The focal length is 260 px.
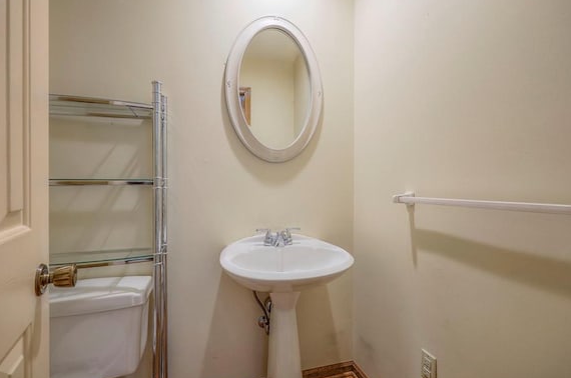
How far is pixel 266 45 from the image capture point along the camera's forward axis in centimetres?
130

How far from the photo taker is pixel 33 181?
0.46 m

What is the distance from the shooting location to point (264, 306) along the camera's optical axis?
128 cm

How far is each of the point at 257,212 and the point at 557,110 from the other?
1069 mm

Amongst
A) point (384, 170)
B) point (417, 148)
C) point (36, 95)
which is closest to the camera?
point (36, 95)

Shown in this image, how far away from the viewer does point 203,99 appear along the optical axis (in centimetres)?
121

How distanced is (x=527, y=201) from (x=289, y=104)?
1007 mm

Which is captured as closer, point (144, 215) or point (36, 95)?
point (36, 95)

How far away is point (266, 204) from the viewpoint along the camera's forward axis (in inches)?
51.3

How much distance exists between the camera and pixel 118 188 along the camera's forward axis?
3.63 feet

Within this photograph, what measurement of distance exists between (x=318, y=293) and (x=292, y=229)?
377 mm

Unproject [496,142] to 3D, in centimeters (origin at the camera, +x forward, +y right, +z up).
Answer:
(75, 60, 13)

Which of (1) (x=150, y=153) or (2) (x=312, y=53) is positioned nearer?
(1) (x=150, y=153)

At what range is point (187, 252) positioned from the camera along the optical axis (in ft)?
3.90

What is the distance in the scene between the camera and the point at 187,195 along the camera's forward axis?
1.19 m

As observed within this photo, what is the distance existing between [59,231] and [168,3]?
1079mm

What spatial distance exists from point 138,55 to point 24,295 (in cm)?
106

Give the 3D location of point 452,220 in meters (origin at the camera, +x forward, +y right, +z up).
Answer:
(0.88, 0.55, -0.10)

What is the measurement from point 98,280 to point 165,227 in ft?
1.10

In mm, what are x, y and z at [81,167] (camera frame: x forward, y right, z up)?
(1069, -835, 89)

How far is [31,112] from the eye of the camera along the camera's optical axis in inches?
17.5

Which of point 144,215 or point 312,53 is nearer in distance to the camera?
point 144,215

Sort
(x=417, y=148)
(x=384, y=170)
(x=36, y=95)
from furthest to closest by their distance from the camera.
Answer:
1. (x=384, y=170)
2. (x=417, y=148)
3. (x=36, y=95)
